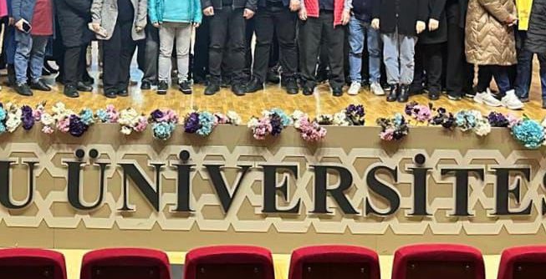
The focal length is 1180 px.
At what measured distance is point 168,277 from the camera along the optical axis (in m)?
4.84

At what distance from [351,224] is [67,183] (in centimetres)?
183

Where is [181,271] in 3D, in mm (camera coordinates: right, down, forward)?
(-533, 763, 6848)

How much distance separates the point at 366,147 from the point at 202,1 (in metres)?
2.78

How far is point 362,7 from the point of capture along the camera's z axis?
9624 mm

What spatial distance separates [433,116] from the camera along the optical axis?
7.58 meters

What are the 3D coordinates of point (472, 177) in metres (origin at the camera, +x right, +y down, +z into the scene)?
(1.25, 0.24, 7.59)

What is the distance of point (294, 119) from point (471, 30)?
7.51 ft

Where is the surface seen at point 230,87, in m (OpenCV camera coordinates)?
(-0.36, -0.44, 10.04)

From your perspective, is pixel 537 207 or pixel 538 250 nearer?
pixel 538 250

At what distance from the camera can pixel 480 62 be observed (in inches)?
360

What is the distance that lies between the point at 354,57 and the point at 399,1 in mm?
792

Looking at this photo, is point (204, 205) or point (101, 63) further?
point (101, 63)

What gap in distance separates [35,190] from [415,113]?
246cm

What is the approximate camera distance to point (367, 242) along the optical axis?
299 inches

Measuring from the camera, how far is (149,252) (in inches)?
190

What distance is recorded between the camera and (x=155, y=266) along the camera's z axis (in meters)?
4.79

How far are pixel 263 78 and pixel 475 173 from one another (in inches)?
112

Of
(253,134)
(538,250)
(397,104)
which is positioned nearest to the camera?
(538,250)

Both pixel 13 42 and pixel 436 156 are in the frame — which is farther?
pixel 13 42

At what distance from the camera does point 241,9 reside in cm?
971

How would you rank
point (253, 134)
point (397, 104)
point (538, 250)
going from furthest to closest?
point (397, 104)
point (253, 134)
point (538, 250)

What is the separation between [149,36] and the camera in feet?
32.3
